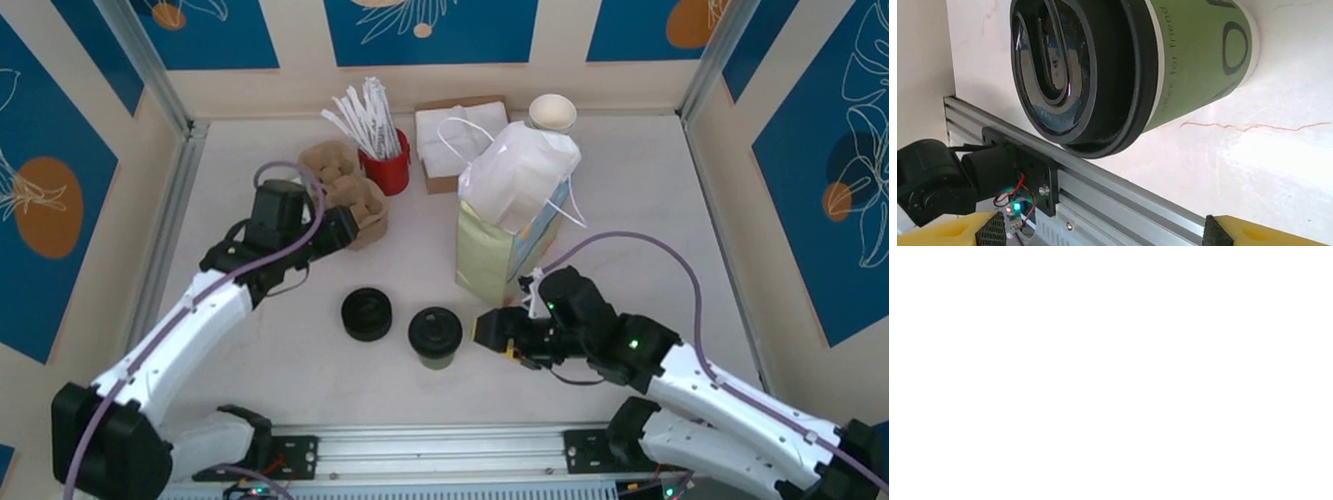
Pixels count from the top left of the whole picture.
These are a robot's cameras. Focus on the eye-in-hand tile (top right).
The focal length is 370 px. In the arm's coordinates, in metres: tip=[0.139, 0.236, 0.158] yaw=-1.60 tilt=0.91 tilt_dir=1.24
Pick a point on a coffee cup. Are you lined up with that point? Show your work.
Coffee cup: pixel (1176, 54)
Going straight down, the gripper lands at: (1331, 125)
Gap right in the picture: about -0.029 m
Gap up in the picture: about 0.038 m
Picture right, in the arm's axes = (cos(yaw), sin(yaw)) = (cos(-1.60), sin(-1.60)) = (-0.029, -1.000)
Picture up, in the arm's axes = (-sin(yaw), cos(yaw)) = (1.000, -0.029)
Move = gap right * picture right + gap up * picture up = -0.029 * (-0.029, -1.000) + 0.038 * (1.000, -0.029) = (0.039, 0.028) m
New position = tip + move = (0.139, 0.236) + (0.039, 0.028) = (0.178, 0.264) m
Distance to move = sqrt(0.039^2 + 0.028^2) = 0.048 m
Lined up (within 0.02 m)? 0.048 >= 0.02, so no
